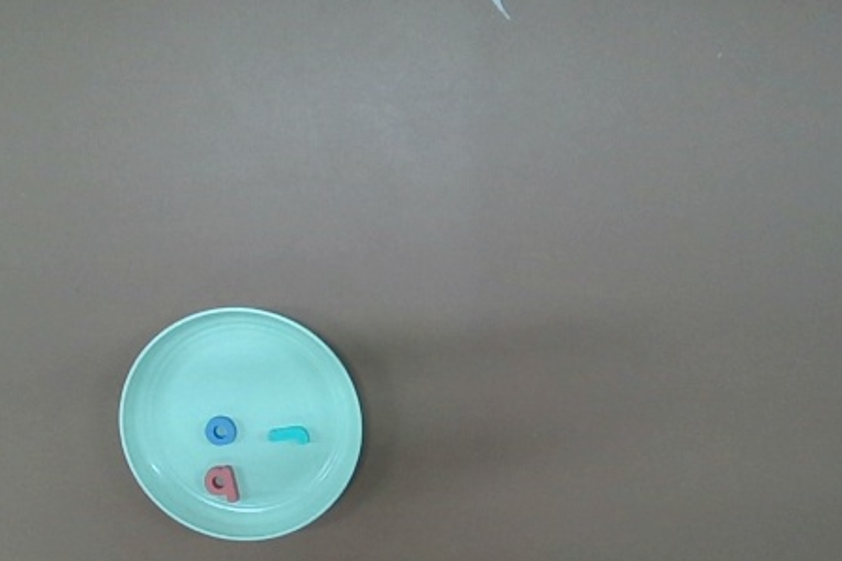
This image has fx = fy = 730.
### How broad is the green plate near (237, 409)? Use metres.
0.197

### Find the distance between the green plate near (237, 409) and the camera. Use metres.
0.609

